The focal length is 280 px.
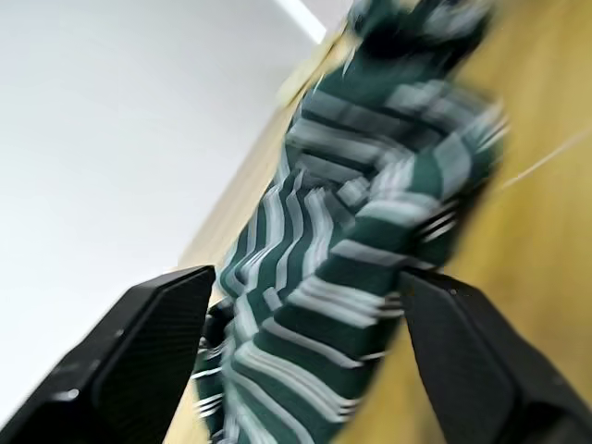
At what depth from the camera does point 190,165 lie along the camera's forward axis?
0.65 metres

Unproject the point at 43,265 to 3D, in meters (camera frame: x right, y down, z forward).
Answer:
(-0.473, 0.051, 0.516)

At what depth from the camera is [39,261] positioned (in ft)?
1.68

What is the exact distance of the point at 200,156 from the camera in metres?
0.66

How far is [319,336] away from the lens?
0.12m

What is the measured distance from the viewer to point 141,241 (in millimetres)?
605

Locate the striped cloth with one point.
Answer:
(362, 251)

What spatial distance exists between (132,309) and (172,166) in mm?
647

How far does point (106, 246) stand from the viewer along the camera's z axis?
570mm

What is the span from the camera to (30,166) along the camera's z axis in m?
0.50

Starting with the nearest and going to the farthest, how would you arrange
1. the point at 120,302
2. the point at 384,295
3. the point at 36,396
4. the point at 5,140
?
the point at 36,396
the point at 120,302
the point at 384,295
the point at 5,140

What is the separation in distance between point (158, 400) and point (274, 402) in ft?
0.23

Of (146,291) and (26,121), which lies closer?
(146,291)

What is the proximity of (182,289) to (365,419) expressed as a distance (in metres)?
0.09

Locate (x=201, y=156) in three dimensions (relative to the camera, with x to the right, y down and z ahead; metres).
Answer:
(-0.233, -0.192, 0.665)

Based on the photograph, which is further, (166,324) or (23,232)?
(23,232)

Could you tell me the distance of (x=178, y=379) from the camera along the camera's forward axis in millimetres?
75
